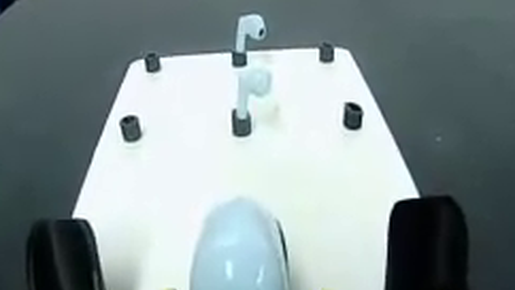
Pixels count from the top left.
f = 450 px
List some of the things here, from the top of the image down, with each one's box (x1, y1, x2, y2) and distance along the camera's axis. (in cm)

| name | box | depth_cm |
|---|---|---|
| light blue earbud | [234, 13, 266, 53] | 29.0 |
| light blue earbud | [234, 68, 272, 119] | 22.6 |

